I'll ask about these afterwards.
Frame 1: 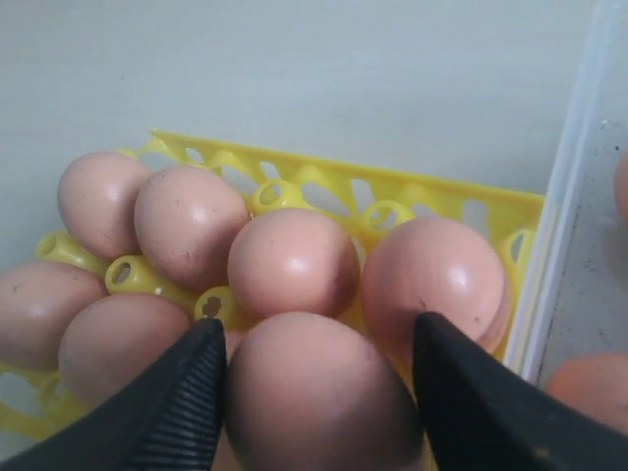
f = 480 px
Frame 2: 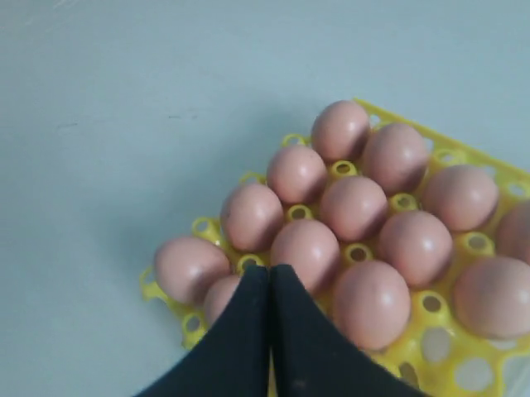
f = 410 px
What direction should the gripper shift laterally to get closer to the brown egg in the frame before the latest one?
Left
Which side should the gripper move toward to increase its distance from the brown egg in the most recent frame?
Left
